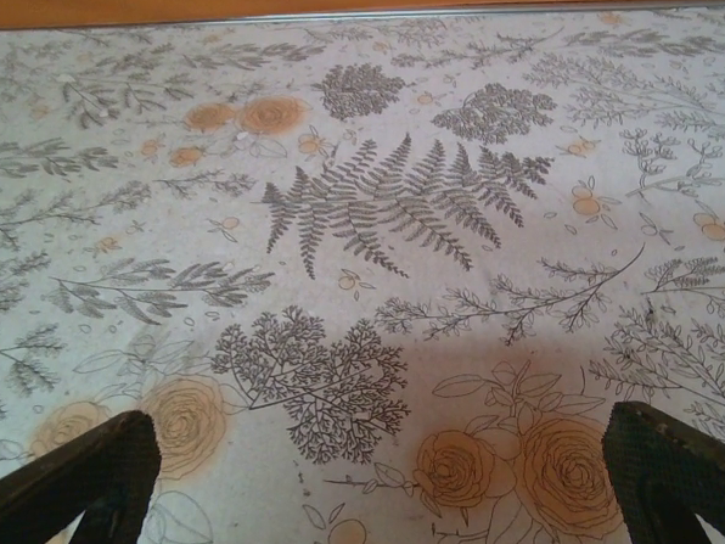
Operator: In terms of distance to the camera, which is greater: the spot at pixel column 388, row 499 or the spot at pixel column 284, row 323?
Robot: spot at pixel column 284, row 323
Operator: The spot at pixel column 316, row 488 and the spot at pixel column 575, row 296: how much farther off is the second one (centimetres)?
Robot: 3.8
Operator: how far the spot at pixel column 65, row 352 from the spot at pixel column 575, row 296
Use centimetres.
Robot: 22.2
